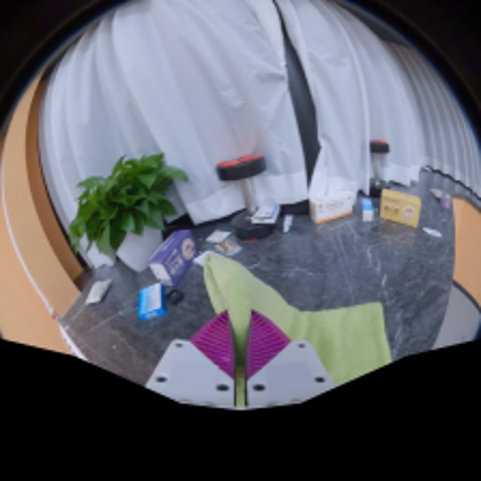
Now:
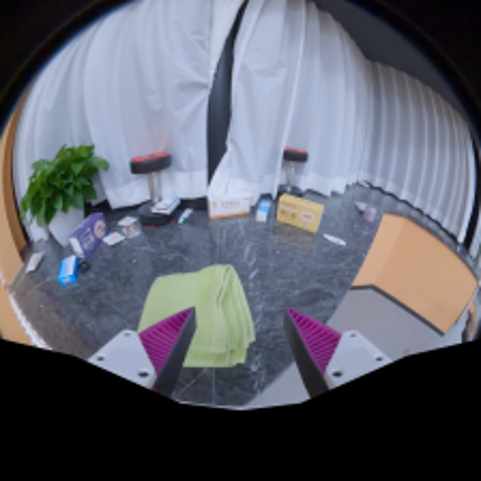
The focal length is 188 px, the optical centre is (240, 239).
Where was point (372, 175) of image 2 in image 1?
[430, 158]
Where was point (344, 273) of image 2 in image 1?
[447, 266]
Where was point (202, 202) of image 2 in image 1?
[304, 207]
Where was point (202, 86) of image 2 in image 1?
[280, 78]
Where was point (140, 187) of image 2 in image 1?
[228, 197]
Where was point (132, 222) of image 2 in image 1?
[224, 236]
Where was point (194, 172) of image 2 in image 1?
[292, 174]
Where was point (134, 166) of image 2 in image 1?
[222, 172]
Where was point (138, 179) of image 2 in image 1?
[225, 187]
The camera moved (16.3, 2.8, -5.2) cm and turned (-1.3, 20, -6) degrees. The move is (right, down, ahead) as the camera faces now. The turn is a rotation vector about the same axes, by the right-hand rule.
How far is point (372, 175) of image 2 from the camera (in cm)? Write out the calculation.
Same point in image 1: (430, 158)
Lens distortion: too large to triangulate
Depth ≈ 150.7 cm
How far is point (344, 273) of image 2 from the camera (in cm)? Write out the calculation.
Same point in image 1: (447, 266)
Lens distortion: too large to triangulate
Depth ≈ 50.2 cm
